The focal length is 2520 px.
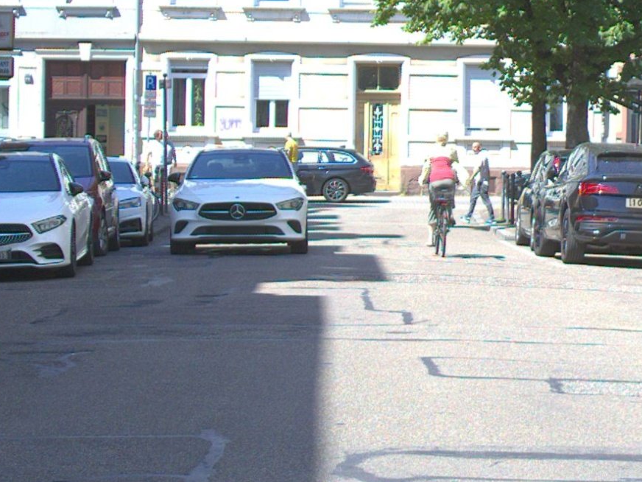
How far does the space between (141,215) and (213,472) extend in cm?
2643

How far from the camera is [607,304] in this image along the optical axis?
24.0 meters

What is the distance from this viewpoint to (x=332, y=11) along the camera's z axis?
7144cm

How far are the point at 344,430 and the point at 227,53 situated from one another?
58.8 metres

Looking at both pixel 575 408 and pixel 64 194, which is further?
pixel 64 194

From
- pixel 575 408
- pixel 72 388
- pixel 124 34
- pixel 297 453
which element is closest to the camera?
pixel 297 453

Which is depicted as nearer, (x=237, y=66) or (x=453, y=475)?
(x=453, y=475)

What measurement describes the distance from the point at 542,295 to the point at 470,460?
42.6ft

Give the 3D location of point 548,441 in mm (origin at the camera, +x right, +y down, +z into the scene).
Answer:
(1145, 1001, 12674)

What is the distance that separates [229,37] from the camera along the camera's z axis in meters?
71.4

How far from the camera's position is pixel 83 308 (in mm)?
23014

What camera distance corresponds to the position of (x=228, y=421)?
13.6m

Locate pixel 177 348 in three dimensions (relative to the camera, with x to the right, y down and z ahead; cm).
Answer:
(-104, 77, 1842)

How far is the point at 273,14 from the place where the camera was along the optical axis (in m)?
71.4

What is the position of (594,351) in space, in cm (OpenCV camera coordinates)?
(199, 80, 1839)

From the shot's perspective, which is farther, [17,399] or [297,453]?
[17,399]

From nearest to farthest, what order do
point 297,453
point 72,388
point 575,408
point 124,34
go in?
point 297,453 < point 575,408 < point 72,388 < point 124,34

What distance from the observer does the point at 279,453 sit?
12.3m

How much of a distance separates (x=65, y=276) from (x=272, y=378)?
12.9 metres

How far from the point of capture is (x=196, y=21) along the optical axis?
235 feet

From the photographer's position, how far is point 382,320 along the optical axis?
21.2m

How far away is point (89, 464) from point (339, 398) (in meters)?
3.15

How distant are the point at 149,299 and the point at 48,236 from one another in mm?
4098
